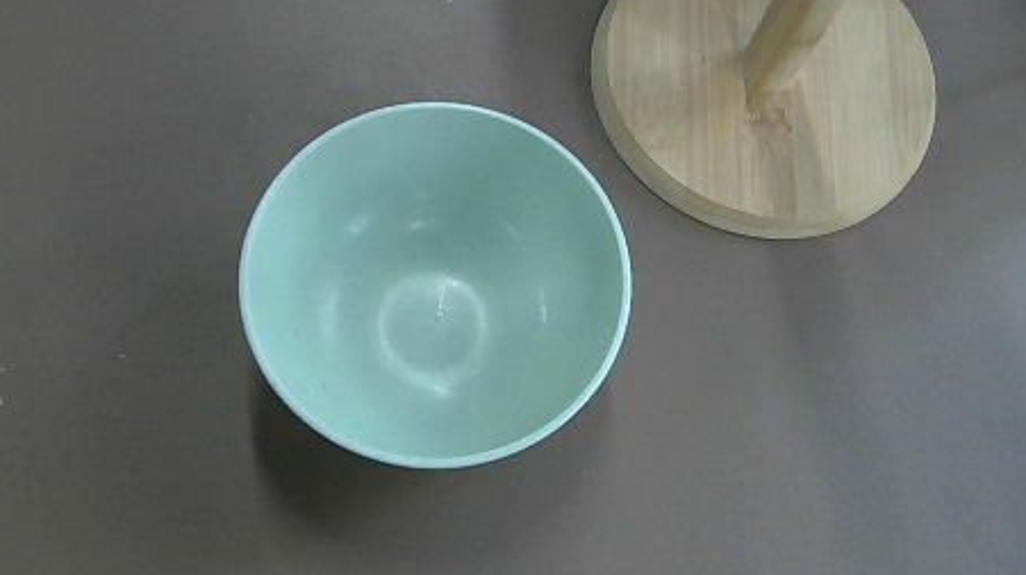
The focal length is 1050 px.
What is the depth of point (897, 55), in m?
0.458
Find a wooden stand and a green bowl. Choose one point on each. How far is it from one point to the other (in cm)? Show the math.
Wooden stand: pixel (758, 69), depth: about 43.5 cm
Green bowl: pixel (435, 280), depth: about 40.5 cm
Difference across the image: about 15.8 cm
Depth difference = 43.5 - 40.5 = 3.0 cm
Distance = sqrt(difference across the image^2 + depth difference^2) = sqrt(15.8^2 + 3.0^2) = 16.1 cm
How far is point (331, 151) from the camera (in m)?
0.377
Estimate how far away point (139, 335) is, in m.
0.404
